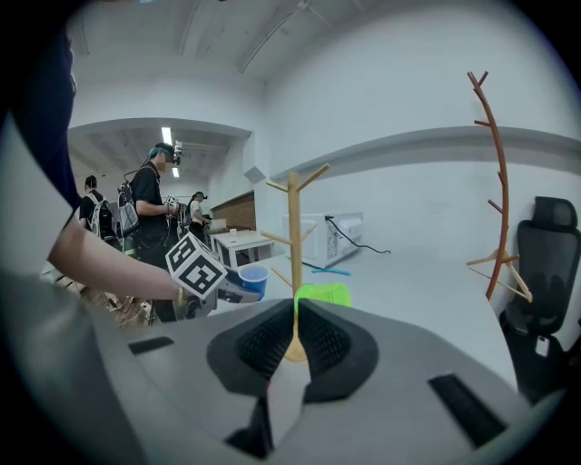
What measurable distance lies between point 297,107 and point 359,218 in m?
1.316

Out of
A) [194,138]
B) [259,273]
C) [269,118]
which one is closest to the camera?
[259,273]

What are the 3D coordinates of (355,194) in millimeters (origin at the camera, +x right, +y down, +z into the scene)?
(476, -274, 1019)

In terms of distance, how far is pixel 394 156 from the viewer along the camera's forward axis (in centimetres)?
75.5

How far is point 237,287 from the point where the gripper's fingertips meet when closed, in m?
0.198

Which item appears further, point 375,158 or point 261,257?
point 261,257

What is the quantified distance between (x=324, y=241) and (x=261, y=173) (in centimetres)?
139.0

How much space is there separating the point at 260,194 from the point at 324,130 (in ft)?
3.670

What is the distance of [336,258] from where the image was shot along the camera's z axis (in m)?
0.645

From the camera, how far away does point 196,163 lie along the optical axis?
12.658 feet

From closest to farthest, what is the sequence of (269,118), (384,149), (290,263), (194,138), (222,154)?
(290,263) < (384,149) < (269,118) < (194,138) < (222,154)

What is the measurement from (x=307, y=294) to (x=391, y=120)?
1.052 meters

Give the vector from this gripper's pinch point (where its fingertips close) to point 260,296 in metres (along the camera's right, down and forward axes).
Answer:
(-0.075, 0.104, 0.187)

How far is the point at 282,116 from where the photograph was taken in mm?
1334

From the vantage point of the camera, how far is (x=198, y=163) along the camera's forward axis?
3946mm

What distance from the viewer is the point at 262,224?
1.824m

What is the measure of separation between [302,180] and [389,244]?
1.040 meters

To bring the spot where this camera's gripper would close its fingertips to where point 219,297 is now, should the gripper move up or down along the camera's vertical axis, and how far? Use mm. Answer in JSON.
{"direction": "down", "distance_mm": 75}

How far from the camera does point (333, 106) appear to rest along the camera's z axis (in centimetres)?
87.4

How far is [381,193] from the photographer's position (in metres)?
0.864

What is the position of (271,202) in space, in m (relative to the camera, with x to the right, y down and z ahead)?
(-0.296, -0.331, 1.684)

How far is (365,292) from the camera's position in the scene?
1.324 feet

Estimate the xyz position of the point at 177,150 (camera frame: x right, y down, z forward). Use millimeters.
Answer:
(-2872, -1924, 2433)

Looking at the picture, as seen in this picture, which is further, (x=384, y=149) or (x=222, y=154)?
(x=222, y=154)

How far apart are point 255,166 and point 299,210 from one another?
156.5cm

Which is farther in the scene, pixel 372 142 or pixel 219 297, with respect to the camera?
pixel 372 142

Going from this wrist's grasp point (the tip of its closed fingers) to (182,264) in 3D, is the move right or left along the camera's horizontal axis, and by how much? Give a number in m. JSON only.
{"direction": "left", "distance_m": 0.160}
